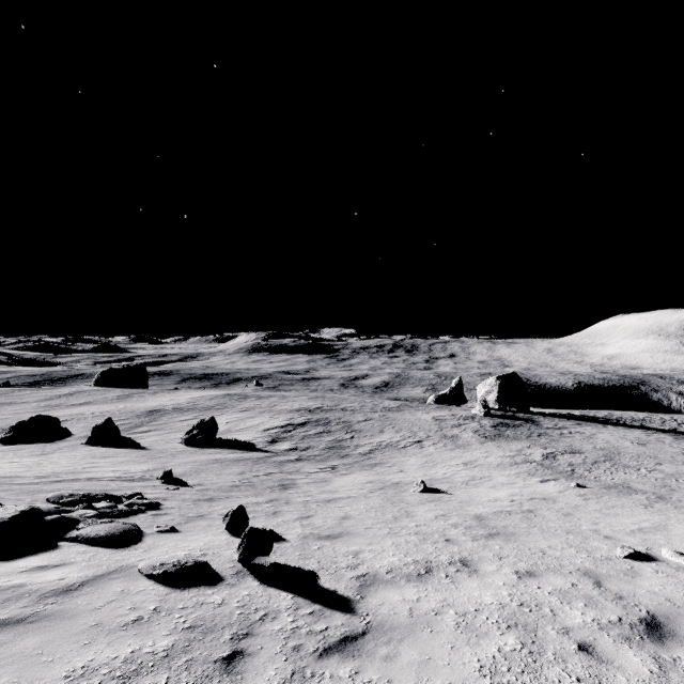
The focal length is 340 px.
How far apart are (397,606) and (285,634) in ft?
5.73

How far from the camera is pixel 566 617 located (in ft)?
15.8

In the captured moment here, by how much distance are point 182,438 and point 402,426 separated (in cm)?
1993

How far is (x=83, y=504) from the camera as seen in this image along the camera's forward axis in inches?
367

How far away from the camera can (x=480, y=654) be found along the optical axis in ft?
13.0

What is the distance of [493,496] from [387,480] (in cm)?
503

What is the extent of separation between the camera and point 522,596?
541 cm

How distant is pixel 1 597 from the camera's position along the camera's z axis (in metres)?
4.53

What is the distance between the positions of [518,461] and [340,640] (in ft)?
67.6

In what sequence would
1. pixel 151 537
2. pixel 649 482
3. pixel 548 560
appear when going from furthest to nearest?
pixel 649 482 → pixel 151 537 → pixel 548 560

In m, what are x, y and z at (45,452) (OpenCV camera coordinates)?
(-21.52, 8.03, 24.81)

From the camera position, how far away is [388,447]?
26.4m

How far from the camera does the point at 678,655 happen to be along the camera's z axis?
399 cm

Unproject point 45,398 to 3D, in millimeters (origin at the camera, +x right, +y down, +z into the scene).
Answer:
(-56692, 10726, 65375)

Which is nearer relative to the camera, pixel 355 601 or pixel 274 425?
pixel 355 601

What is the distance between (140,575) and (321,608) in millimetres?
2938

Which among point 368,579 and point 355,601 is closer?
point 355,601

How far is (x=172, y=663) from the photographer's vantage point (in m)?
3.56

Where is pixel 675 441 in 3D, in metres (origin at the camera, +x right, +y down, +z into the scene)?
(27.79, 8.31, 28.45)

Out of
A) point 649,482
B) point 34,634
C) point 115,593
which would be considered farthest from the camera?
point 649,482

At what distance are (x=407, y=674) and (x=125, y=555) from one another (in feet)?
18.0

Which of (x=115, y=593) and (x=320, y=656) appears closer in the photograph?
(x=320, y=656)

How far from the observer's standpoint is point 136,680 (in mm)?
3289
